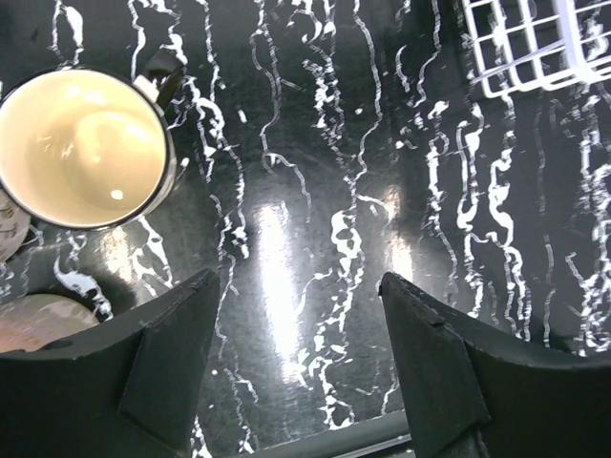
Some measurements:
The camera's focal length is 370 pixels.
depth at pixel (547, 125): 38.4 centimeters
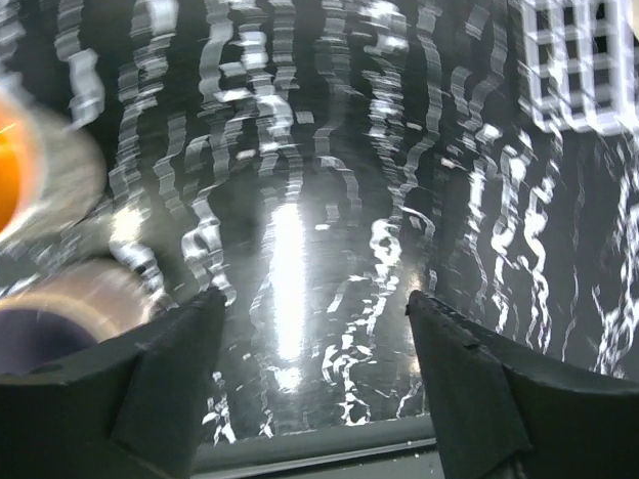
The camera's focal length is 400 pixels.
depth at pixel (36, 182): 19.8 centimeters
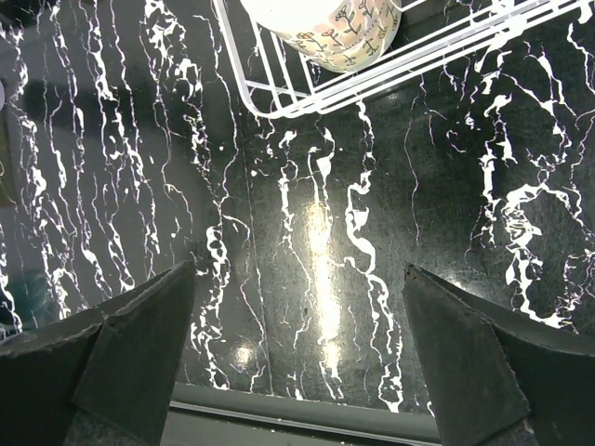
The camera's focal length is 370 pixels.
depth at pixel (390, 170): 33.5 centimeters
